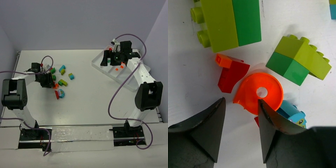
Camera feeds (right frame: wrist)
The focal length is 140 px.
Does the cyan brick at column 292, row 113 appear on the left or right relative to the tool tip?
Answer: right
